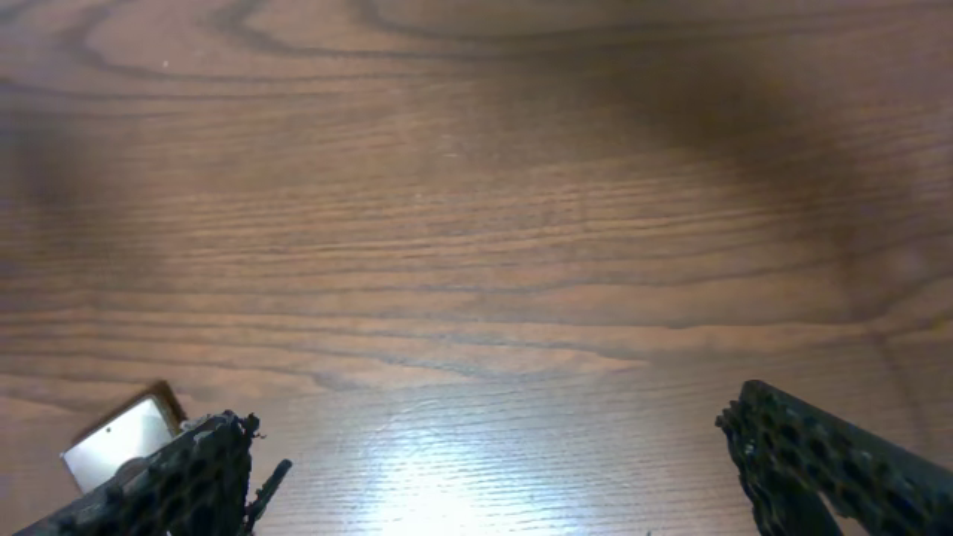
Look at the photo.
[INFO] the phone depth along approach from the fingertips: 6.3 in.
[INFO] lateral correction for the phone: Left by 8.4 in.
